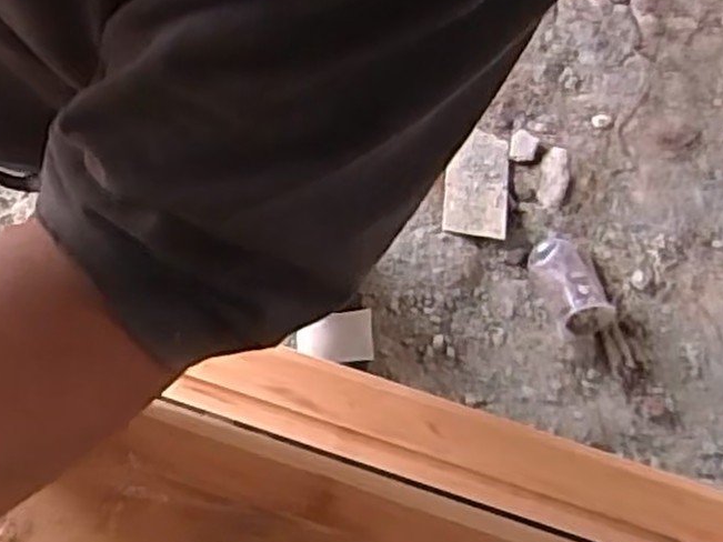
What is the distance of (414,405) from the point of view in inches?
45.83

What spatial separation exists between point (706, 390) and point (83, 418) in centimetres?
124.3

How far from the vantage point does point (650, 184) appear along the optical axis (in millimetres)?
1424

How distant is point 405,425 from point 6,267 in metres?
0.923

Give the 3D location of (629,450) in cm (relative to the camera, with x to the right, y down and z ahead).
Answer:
(38.8, 25.5, 128.9)

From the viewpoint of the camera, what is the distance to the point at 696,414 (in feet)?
4.287

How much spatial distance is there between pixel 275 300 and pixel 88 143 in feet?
0.253

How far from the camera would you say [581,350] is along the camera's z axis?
4.285 feet

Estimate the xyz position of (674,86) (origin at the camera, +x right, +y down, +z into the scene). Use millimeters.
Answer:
(551, -333, 1485)

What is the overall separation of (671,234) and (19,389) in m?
1.312

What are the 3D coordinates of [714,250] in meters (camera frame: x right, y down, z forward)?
(0.571, -0.040, 1.402)

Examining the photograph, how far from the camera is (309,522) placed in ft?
1.010

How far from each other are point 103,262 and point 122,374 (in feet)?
0.112

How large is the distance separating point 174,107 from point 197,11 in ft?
0.092

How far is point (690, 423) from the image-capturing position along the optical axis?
51.34 inches

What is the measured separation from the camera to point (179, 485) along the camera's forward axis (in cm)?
30.5

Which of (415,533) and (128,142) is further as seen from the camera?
(415,533)

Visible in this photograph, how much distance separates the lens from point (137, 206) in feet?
0.780

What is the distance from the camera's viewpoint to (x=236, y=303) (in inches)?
10.36
